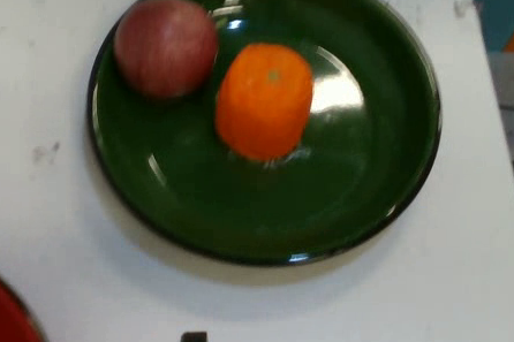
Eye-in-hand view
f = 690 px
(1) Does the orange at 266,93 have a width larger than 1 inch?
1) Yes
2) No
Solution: 1) Yes
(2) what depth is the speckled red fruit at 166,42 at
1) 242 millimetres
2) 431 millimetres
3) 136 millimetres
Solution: 2) 431 millimetres
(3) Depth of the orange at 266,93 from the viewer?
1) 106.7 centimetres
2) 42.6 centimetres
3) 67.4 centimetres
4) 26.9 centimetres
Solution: 2) 42.6 centimetres
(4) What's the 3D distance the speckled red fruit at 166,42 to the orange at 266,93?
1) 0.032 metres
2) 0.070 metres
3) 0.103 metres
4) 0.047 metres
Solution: 2) 0.070 metres
